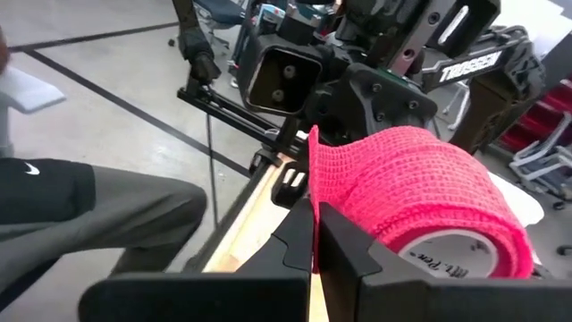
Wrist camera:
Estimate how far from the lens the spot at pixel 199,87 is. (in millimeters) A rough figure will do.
672

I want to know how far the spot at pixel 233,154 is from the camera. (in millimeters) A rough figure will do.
1958

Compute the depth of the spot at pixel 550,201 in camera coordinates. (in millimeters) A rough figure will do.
3468

